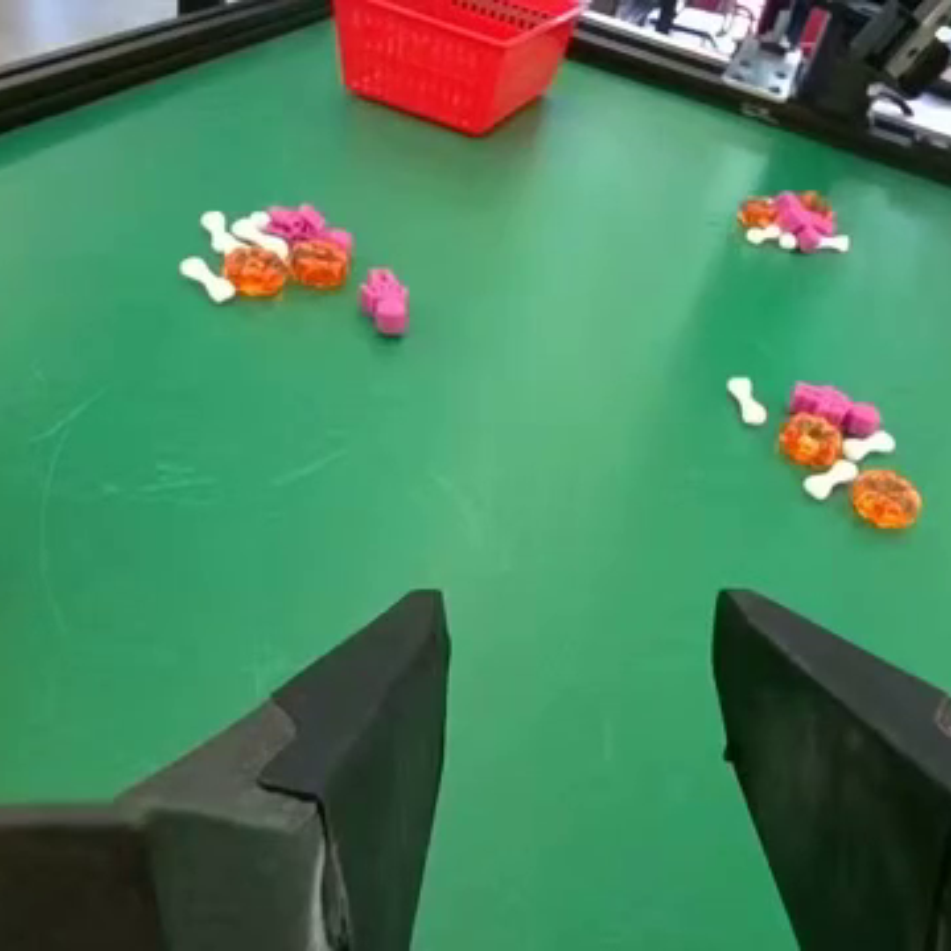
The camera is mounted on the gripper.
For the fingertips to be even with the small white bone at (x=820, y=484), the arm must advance 7.7in.
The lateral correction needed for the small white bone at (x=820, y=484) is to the right.
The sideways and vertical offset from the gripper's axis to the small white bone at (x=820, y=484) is 4.1in right and 2.0in down.
